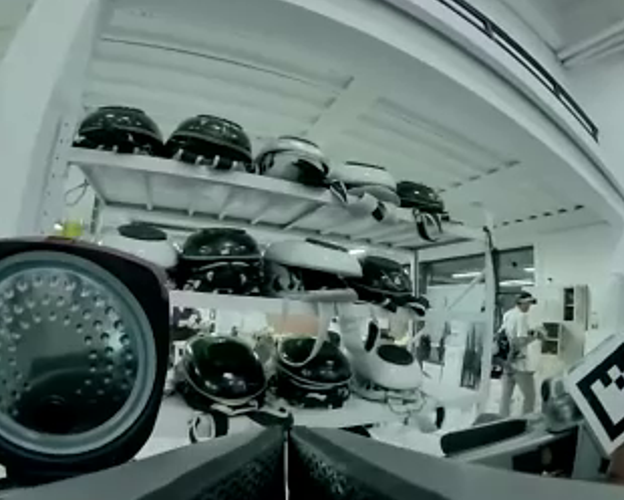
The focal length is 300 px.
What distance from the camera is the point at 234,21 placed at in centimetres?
121.8

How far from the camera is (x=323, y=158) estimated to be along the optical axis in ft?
4.006

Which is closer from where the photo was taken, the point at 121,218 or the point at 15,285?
the point at 15,285

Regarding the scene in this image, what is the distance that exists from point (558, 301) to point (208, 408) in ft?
15.159

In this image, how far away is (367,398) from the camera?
1283 mm

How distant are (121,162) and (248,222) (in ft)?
2.750

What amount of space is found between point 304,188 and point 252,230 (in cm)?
61.9

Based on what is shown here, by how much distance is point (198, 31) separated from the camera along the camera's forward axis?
1.516 meters

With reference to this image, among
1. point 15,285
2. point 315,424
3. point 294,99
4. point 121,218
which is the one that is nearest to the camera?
point 15,285

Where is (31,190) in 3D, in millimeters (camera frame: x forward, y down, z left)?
(672, -195, 796)

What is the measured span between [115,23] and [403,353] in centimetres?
237.0

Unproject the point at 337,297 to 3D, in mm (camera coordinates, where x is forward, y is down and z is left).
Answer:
(1078, 168, -91)

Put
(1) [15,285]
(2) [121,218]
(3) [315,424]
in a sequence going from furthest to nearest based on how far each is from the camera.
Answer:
1. (2) [121,218]
2. (3) [315,424]
3. (1) [15,285]

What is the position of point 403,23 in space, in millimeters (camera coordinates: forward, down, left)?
(1424, -1192, -495)

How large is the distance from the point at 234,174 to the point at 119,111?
450 millimetres

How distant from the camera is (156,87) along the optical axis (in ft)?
6.428

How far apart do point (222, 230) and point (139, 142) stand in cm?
42.1

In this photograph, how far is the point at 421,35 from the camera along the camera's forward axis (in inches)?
57.95

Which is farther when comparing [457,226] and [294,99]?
[294,99]

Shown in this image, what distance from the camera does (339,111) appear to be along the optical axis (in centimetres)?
218.3

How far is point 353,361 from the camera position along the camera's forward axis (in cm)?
140.0

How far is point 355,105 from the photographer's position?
6.683 feet

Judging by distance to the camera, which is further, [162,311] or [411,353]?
[411,353]
